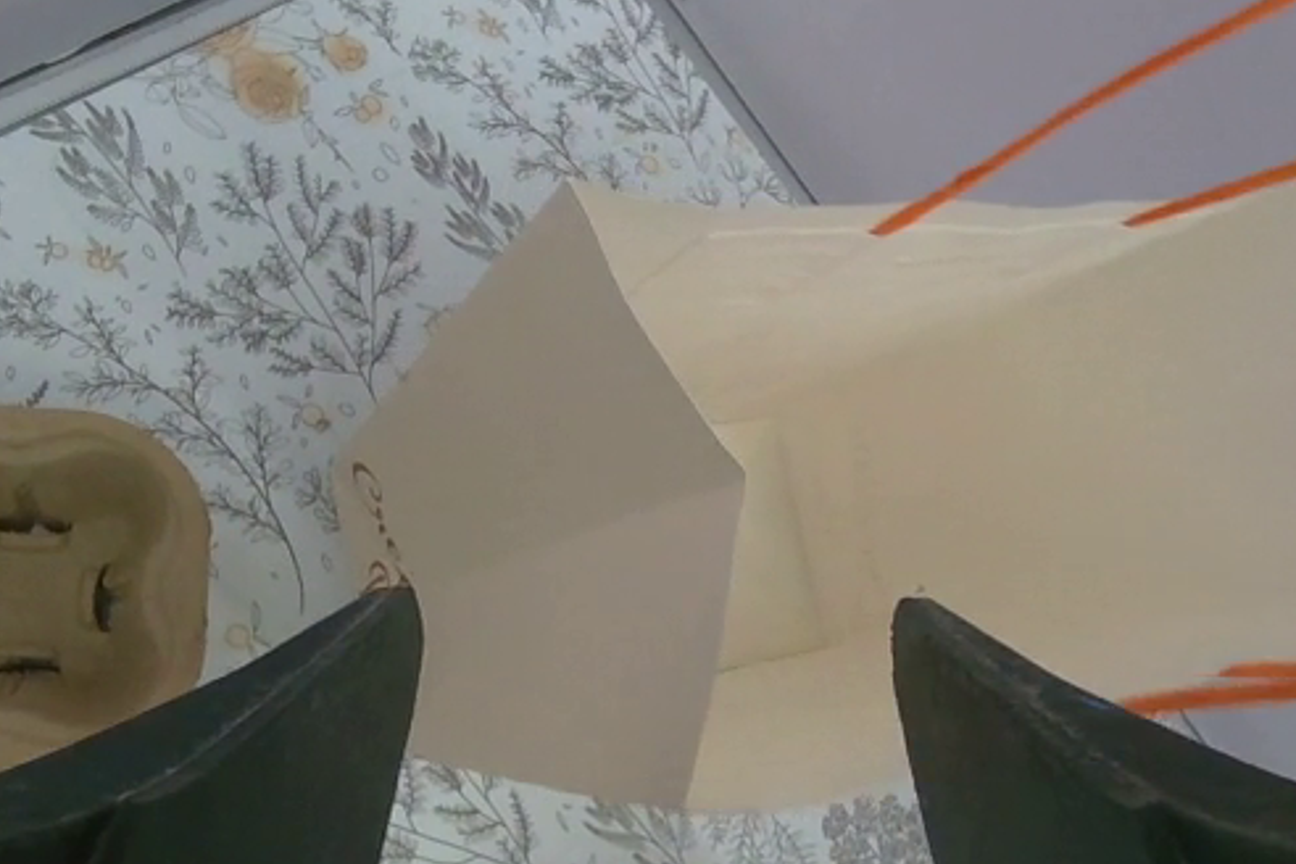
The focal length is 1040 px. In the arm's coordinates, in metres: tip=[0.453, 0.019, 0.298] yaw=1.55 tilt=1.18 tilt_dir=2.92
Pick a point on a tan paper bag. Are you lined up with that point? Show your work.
Tan paper bag: at (662, 475)
Where the gripper would land if lowered vertically: (332, 707)
Offset right in the image: about 0.010 m
Offset up in the image: about 0.028 m
Image right, in the arm's axes = (cos(yaw), sin(yaw)) = (cos(1.55), sin(1.55)) = (0.021, 1.000)
Image up, in the arm's axes = (-sin(yaw), cos(yaw)) = (-1.000, 0.021)
Move = offset right * image right + offset up * image up = 0.010 * (0.021, 1.000) + 0.028 * (-1.000, 0.021) = (-0.028, 0.011) m
New position = tip + move = (0.453, 0.019) + (-0.028, 0.011) = (0.425, 0.030) m
Distance to move = sqrt((-0.028)^2 + 0.011^2) = 0.030 m
Lined up (within 0.02 m)? 0.030 >= 0.02, so no
